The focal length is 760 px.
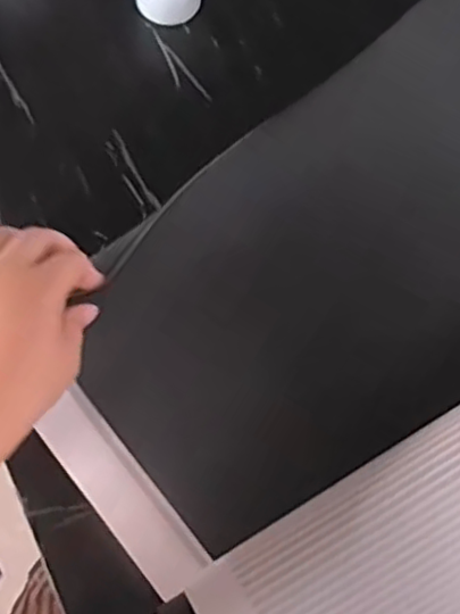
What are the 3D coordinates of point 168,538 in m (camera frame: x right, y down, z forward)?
(-0.041, 0.152, 0.488)

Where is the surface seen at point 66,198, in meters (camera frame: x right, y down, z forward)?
(-0.126, -0.083, 0.577)

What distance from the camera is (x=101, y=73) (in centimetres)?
62.3

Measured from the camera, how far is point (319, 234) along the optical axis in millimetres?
562

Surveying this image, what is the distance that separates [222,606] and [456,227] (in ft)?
1.022

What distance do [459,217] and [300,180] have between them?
0.117m

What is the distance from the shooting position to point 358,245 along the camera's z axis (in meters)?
0.563

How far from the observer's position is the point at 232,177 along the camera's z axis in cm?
54.7

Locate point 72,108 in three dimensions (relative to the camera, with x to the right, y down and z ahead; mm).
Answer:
(-127, -158, 607)

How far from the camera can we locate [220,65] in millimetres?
631

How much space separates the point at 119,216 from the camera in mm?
582

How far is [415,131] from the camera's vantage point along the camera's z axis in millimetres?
566

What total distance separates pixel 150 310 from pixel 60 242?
10.6cm

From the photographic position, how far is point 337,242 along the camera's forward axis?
0.562 m

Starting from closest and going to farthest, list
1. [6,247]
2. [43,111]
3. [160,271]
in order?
[6,247], [160,271], [43,111]

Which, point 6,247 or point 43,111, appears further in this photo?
point 43,111

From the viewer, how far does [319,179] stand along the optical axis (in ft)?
1.837

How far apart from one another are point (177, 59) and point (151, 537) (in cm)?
38.2

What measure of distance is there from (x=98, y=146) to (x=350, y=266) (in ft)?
0.712

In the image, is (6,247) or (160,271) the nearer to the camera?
(6,247)

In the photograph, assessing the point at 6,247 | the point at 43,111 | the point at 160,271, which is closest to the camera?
the point at 6,247

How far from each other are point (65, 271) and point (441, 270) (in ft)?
0.913
